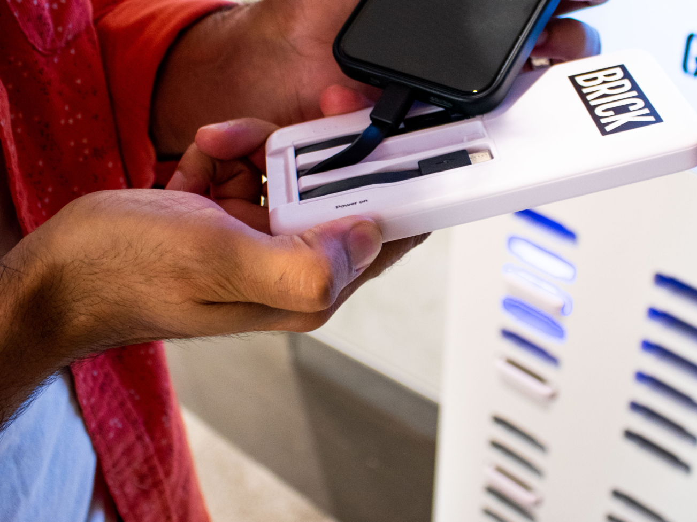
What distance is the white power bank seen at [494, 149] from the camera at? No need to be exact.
18 inches.
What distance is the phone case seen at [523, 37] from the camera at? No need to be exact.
19 inches.
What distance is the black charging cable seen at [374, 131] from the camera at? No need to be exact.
19 inches.
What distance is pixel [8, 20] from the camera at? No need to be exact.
18 inches.
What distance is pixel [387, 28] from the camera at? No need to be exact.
19 inches.
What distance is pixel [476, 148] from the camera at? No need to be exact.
18 inches.
